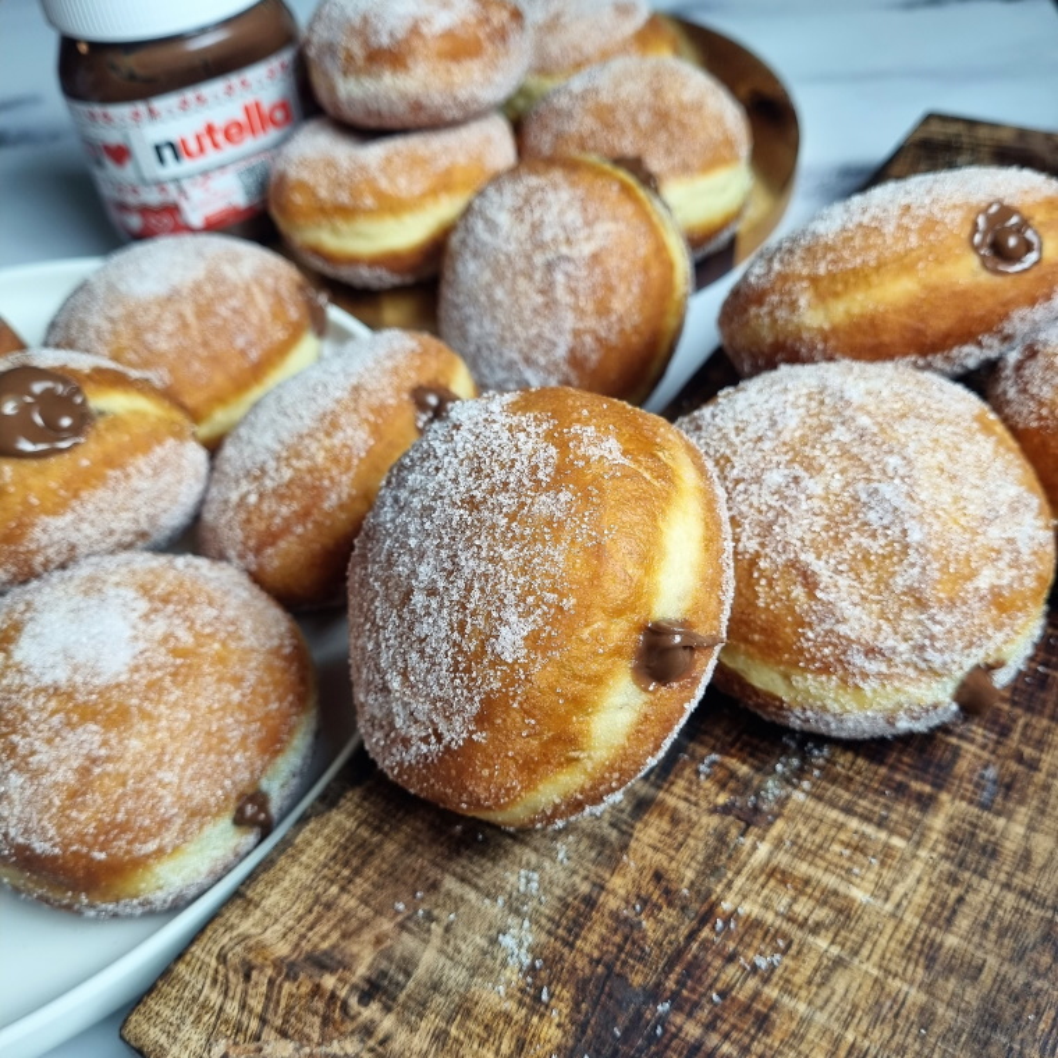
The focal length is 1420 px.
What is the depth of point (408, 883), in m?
0.298
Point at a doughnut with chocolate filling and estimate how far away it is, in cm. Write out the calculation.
Position in the image: (538, 602)
Edges: (454, 810), (617, 401)
Size in pixels = sqrt((617 - 454)**2 + (810 - 401)**2) = 440 px
Actual size ~ 8.8 cm
Depth = focal length * actual size / size in pixels = 1420 * 8.8 / 440 = 28.4 cm
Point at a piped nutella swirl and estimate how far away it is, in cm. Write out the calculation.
Position in the image: (668, 652)
Edges: (635, 673), (719, 636)
Size in pixels = sqrt((719 - 635)**2 + (673 - 636)**2) = 92 px
Actual size ~ 1.7 cm
Depth = focal length * actual size / size in pixels = 1420 * 1.7 / 92 = 26.2 cm
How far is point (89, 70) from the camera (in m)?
0.418
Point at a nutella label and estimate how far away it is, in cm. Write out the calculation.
Position in the image: (192, 149)
Edges: (100, 188), (298, 102)
Size in pixels = sqrt((298 - 100)**2 + (188 - 102)**2) = 216 px
Actual size ~ 6.7 cm
Depth = focal length * actual size / size in pixels = 1420 * 6.7 / 216 = 44.0 cm
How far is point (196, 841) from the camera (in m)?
0.303
